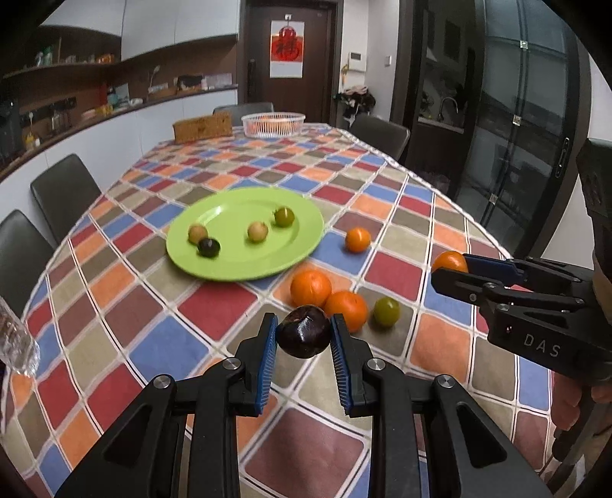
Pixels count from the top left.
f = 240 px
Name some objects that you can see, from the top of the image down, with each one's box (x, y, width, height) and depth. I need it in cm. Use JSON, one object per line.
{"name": "dark gray chair", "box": [213, 102, 61, 24], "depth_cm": 109.9}
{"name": "brown woven basket", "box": [173, 111, 60, 33], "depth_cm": 81.6}
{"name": "white plastic basket", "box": [242, 112, 63, 26], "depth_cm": 79.6}
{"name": "dark gray chair", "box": [349, 114, 61, 47], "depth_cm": 67.6}
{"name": "green plate", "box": [166, 187, 158, 94], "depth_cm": 35.1}
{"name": "green round fruit", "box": [274, 206, 21, 22], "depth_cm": 32.1}
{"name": "light brown round fruit", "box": [247, 221, 22, 22], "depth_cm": 29.0}
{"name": "light brown round fruit", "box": [188, 224, 20, 21], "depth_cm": 28.0}
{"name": "black round fruit", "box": [198, 238, 23, 20], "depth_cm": 26.4}
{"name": "green round fruit", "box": [374, 297, 26, 31], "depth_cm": 20.8}

